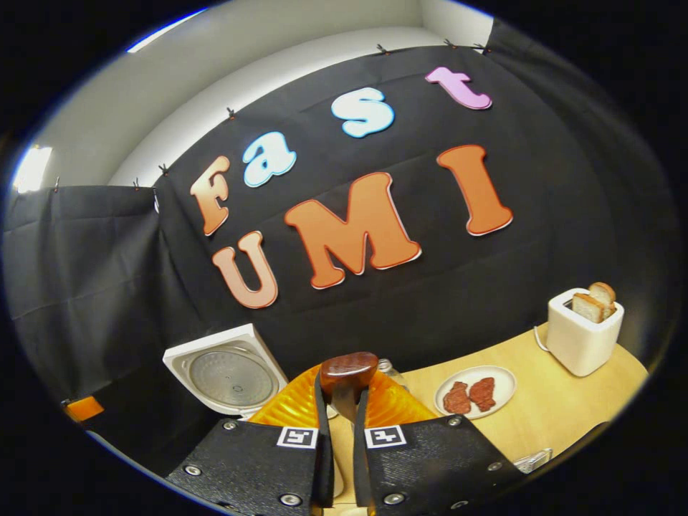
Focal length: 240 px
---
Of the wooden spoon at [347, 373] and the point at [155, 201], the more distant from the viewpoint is the point at [155, 201].
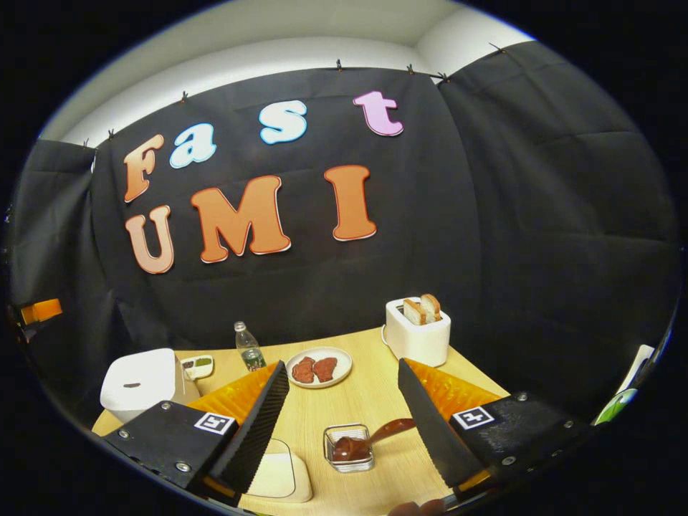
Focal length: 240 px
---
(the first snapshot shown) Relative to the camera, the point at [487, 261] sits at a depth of 0.597 m.
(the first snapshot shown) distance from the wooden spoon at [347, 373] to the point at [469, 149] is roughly 0.755 m
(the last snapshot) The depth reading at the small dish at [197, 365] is 0.616 m.
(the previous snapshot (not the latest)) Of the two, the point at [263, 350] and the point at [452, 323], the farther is the point at [452, 323].
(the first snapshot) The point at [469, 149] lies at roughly 0.566 m from the camera.
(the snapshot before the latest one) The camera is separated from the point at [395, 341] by 0.697 m.
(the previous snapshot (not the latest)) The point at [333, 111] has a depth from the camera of 0.658 m.
